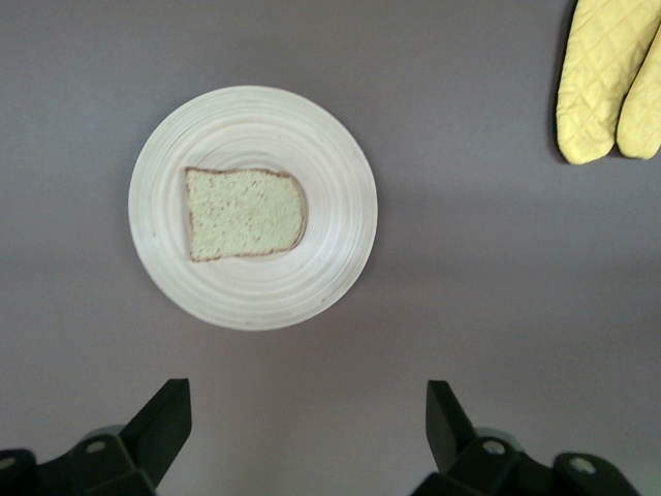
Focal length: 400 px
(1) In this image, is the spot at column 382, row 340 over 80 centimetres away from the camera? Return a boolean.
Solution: False
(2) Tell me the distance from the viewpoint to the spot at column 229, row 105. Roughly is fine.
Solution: It's roughly 47 centimetres from the lens.
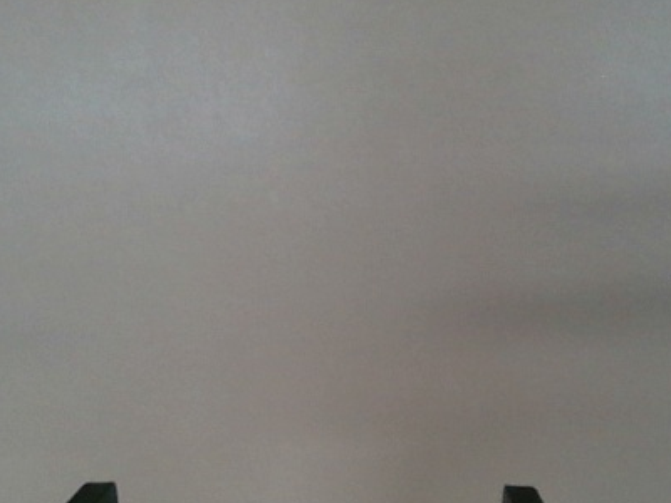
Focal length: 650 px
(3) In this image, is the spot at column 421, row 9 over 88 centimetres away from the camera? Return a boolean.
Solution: False
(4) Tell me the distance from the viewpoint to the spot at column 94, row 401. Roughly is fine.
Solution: It's roughly 66 centimetres from the lens.
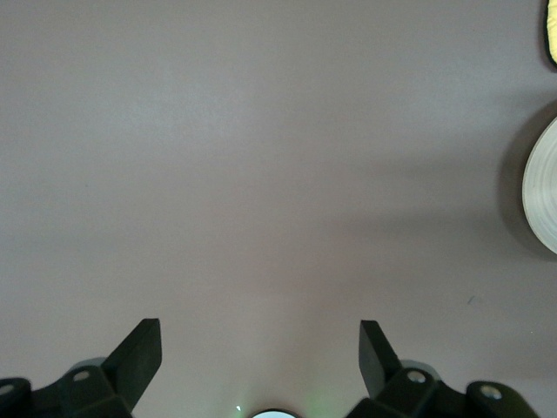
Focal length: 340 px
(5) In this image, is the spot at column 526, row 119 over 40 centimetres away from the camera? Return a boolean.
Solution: True
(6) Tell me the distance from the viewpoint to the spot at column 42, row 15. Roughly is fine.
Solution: It's roughly 56 centimetres from the lens.
